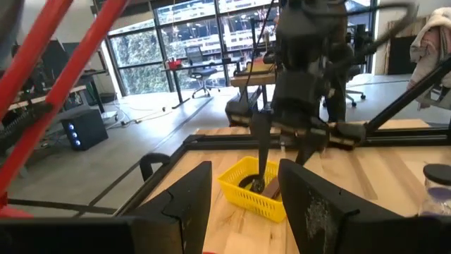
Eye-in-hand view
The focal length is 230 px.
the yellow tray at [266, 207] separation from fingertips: 323 mm
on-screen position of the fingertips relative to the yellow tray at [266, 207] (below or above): above
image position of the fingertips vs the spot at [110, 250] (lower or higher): higher
